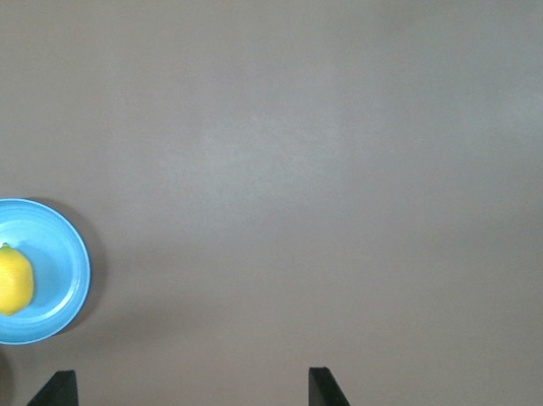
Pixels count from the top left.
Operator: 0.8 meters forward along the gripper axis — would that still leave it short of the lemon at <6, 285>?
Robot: No
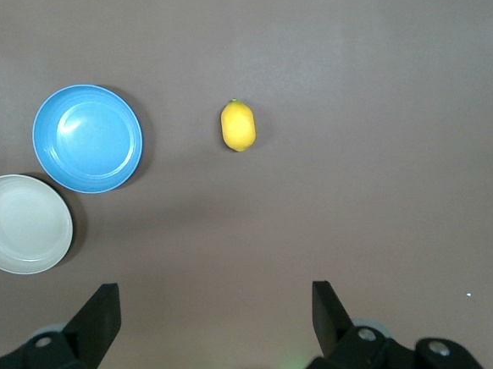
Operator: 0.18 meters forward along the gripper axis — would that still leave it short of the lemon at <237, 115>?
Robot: Yes
